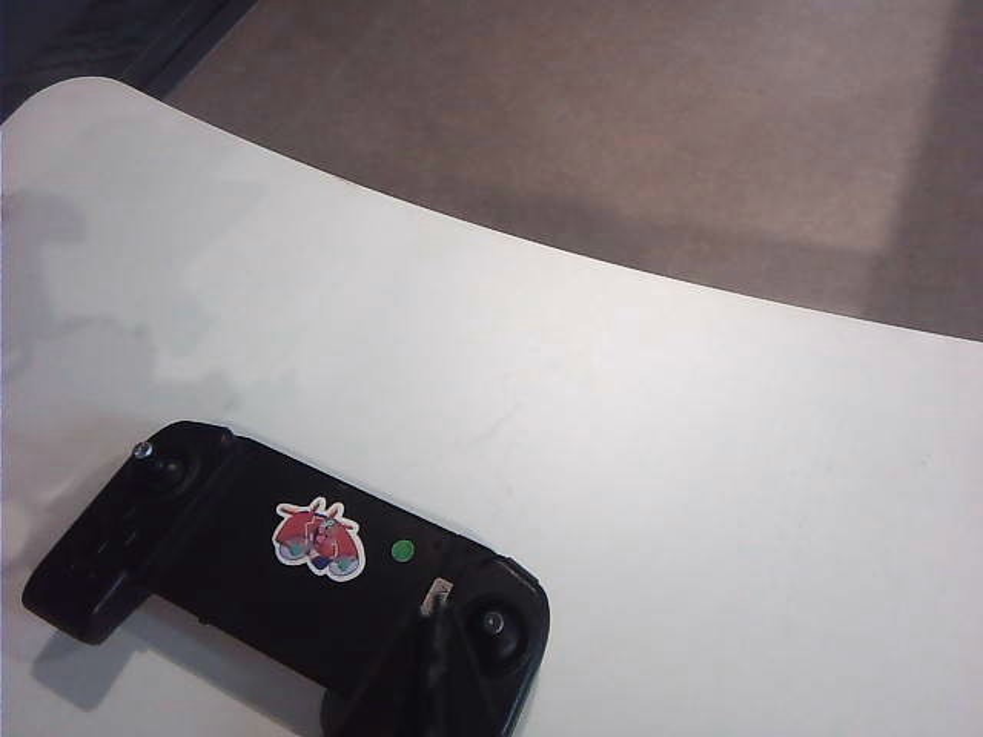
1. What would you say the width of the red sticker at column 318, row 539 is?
about 39 mm
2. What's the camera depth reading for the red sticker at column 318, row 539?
about 307 mm
